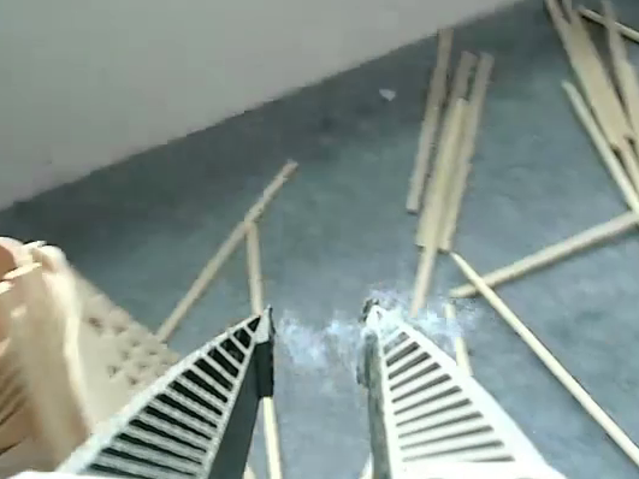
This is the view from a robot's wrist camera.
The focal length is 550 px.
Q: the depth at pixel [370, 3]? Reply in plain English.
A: Looks like 472 millimetres.
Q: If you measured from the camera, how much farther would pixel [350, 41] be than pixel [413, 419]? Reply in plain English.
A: Just about 386 millimetres.
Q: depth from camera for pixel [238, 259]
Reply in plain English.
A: Estimated at 375 millimetres.
